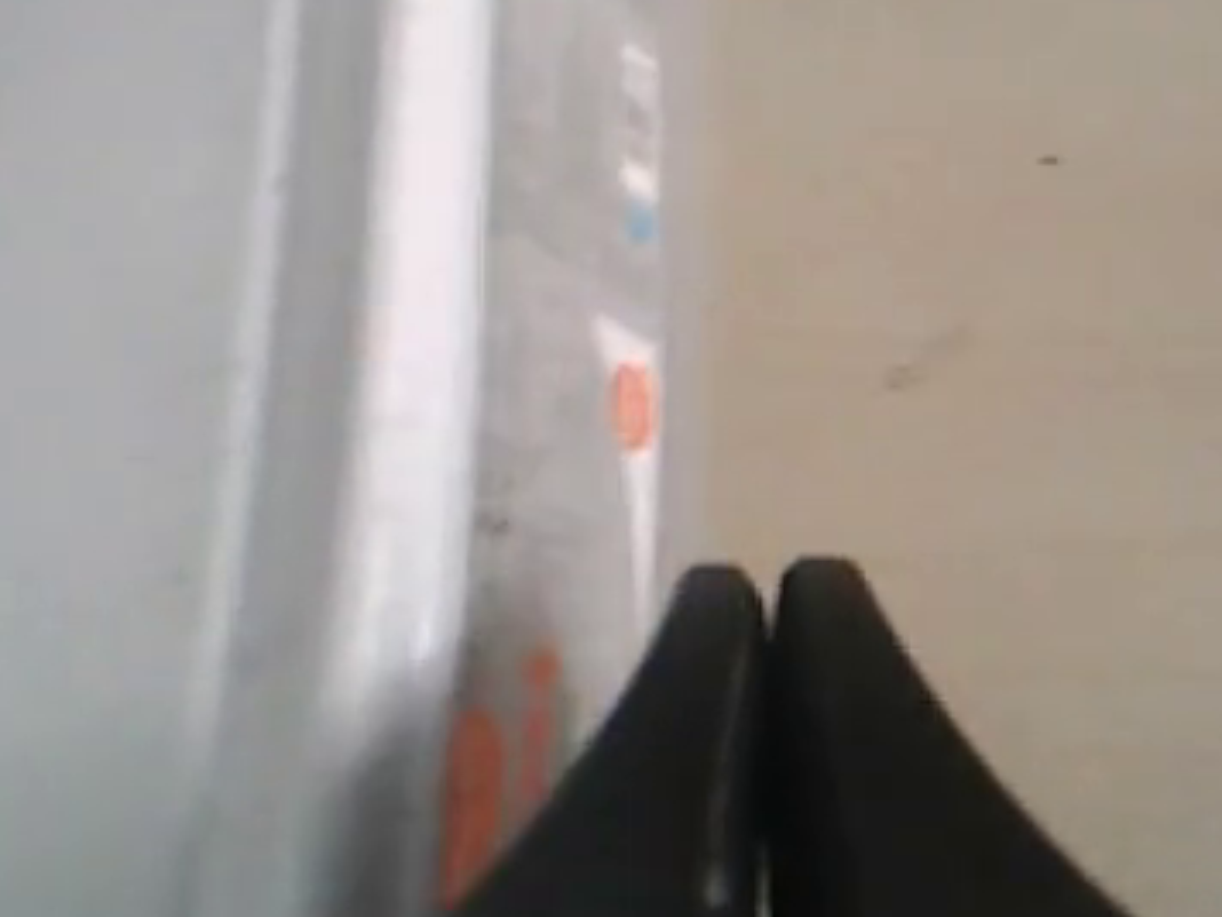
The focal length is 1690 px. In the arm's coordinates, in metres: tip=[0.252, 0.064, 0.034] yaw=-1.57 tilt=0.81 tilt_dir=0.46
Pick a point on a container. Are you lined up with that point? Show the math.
Container: pixel (66, 338)
Spot straight below the gripper: (966, 729)
Error right in the image ~ -0.056 m
Error up in the image ~ 0.028 m
Image right, in the arm's axes = (cos(yaw), sin(yaw)) = (cos(-1.57), sin(-1.57)) = (0.001, -1.000)
Image up, in the arm's axes = (-sin(yaw), cos(yaw)) = (1.000, 0.001)
Move = error right * image right + error up * image up = -0.056 * (0.001, -1.000) + 0.028 * (1.000, 0.001) = (0.028, 0.056) m
Target = tip + move = (0.252, 0.064) + (0.028, 0.056) = (0.280, 0.120) m
Length of the move = sqrt(0.028**2 + 0.056**2) = 0.063 m
Lined up (within 0.02 m)? 0.063 >= 0.02, so no
